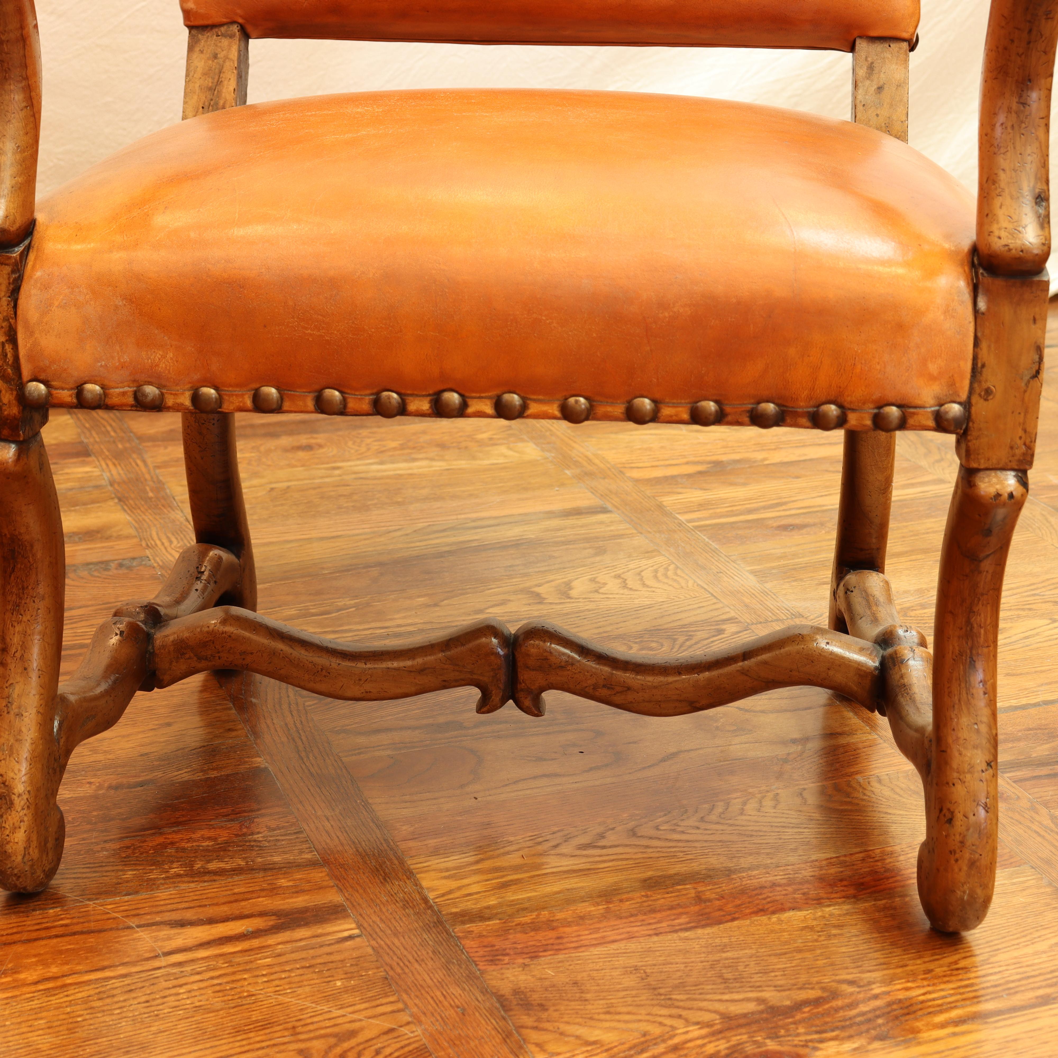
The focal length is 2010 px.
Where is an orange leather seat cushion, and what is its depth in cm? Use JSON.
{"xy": [507, 254], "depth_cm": 119.5}
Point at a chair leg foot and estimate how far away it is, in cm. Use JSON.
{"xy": [966, 701], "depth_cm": 132.0}
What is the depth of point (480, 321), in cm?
120.1
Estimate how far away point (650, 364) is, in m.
1.204
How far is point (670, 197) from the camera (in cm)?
121.1
